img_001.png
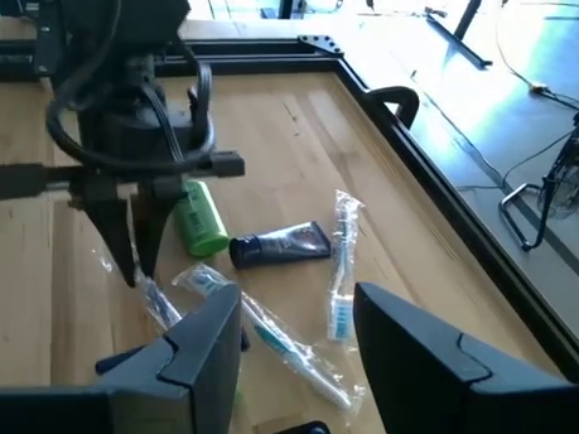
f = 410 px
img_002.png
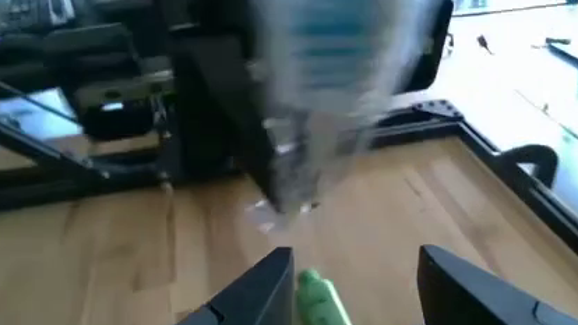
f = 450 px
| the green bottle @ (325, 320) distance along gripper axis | 22.0 centimetres. |
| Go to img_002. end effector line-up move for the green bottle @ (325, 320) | 0.7 centimetres to the left, 18.6 centimetres down. |
